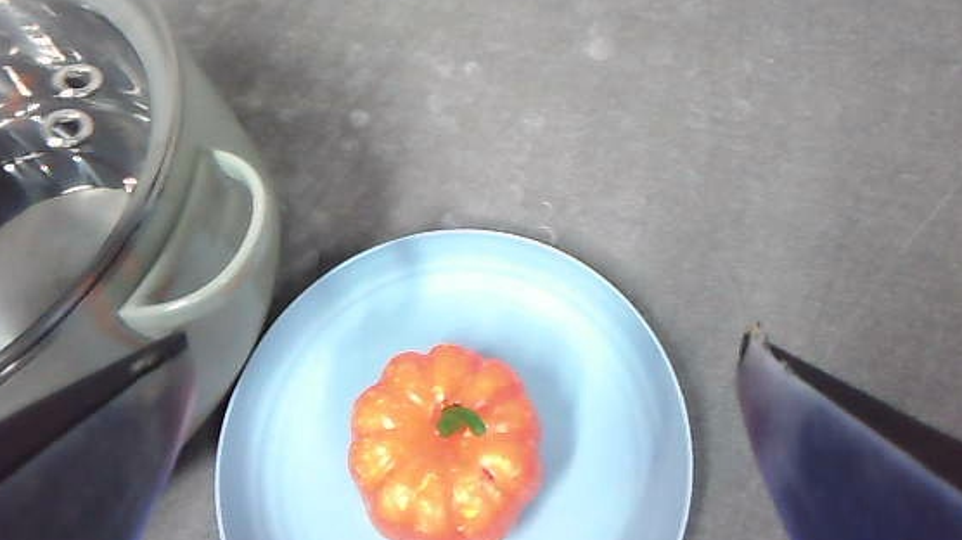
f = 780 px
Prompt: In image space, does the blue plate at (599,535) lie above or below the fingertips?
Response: below

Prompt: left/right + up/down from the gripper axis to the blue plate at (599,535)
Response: 55 mm right and 174 mm down

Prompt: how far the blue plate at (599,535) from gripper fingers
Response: 228 mm

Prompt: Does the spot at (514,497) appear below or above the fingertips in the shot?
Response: below

